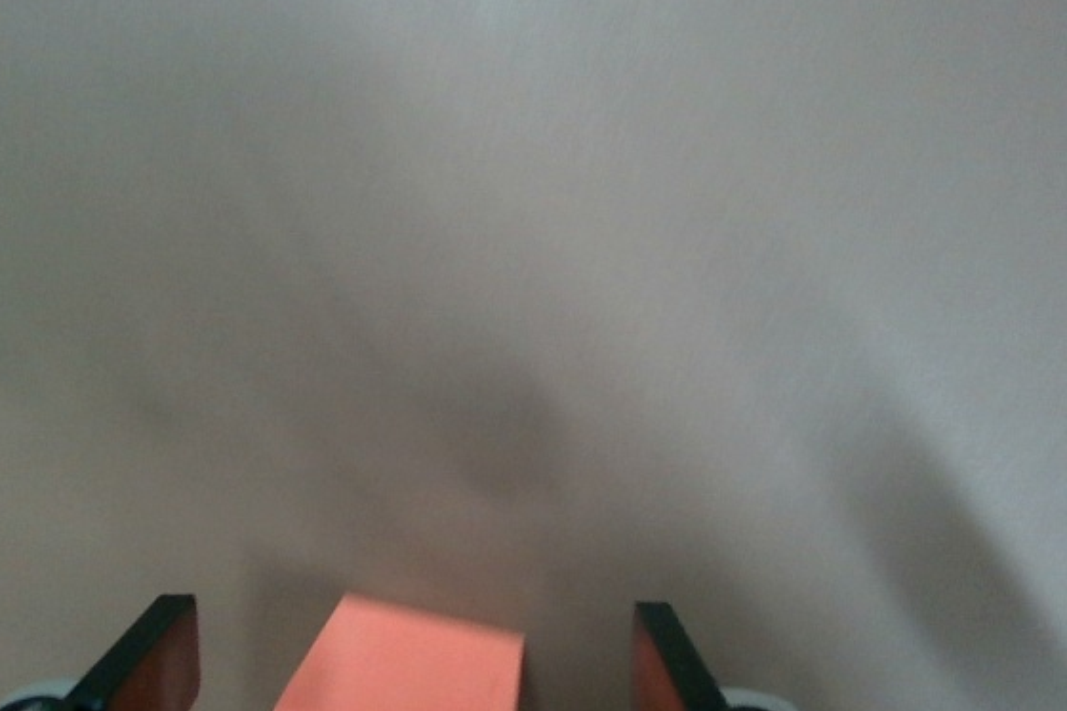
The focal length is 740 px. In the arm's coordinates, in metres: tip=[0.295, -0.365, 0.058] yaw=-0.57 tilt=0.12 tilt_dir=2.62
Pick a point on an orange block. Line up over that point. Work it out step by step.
Orange block: at (399, 708)
Going straight down, the gripper lands at: (456, 538)
Offset right in the image ≈ -0.009 m
Offset up in the image ≈ -0.028 m
Image right, in the arm's axes = (cos(yaw), sin(yaw)) = (cos(-0.57), sin(-0.57)) = (0.842, -0.540)
Image up, in the arm's axes = (-sin(yaw), cos(yaw)) = (0.540, 0.842)
Move = offset right × image right + offset up × image up = -0.009 × (0.842, -0.540) + (-0.028) × (0.540, 0.842) = (-0.023, -0.019) m
New position = tip + move = (0.295, -0.365) + (-0.023, -0.019) = (0.272, -0.384) m
Length of the move = √((-0.023)² + (-0.019)²) = 0.030 m
Already lined up (within 0.02 m)? 0.030 ≥ 0.02, so no
